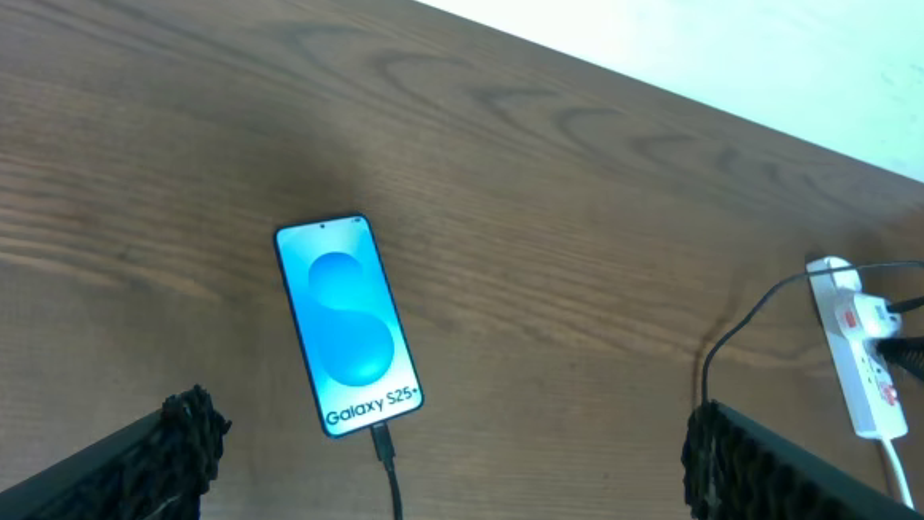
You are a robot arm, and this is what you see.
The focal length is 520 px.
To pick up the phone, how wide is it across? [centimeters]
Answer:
7.2 cm
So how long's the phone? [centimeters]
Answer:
15.3 cm
